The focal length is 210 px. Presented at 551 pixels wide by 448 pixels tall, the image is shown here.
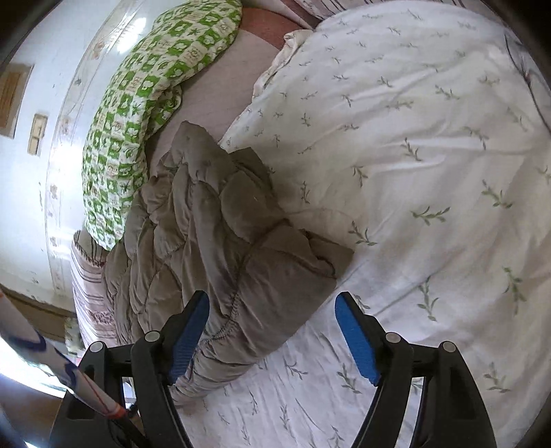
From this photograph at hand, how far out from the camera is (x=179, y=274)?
17.8 centimetres

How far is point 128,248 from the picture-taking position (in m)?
0.271

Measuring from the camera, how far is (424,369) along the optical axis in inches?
2.19

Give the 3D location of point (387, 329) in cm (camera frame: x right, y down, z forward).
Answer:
(7.1, 5.7, 10.8)

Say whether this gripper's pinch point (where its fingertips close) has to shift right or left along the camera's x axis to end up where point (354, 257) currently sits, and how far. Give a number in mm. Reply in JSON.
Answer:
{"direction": "right", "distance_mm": 57}

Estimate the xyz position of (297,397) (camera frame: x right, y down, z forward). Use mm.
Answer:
(21, 135, 141)

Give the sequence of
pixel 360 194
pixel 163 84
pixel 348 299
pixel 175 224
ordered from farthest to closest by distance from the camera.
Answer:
pixel 163 84
pixel 175 224
pixel 360 194
pixel 348 299

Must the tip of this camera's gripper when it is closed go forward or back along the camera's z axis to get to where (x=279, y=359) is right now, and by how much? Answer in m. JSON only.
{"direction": "forward", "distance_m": 0.039}

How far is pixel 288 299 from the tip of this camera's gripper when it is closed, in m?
0.016

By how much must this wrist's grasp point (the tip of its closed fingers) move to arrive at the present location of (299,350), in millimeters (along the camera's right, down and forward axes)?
(21, 57, 27)

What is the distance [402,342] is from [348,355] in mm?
73

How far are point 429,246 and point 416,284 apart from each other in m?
0.024

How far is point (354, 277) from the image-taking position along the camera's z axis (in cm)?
13.5

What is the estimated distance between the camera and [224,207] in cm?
13.5

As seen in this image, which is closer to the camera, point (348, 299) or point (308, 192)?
point (348, 299)

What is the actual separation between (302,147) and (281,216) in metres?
0.117

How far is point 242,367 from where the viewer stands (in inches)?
5.68

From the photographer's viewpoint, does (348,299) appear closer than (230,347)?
Yes

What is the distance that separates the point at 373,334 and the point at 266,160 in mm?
231

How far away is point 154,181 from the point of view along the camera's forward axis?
0.256m

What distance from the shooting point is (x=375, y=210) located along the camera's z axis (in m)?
0.136

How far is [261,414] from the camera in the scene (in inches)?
6.29

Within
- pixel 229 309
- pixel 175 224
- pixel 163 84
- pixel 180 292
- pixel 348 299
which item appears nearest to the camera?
pixel 348 299

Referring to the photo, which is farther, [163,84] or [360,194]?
[163,84]

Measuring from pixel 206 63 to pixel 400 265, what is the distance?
0.462 meters

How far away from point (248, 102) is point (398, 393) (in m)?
0.494

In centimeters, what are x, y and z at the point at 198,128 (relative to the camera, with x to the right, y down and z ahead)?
(-9.0, -13.6, 22.6)
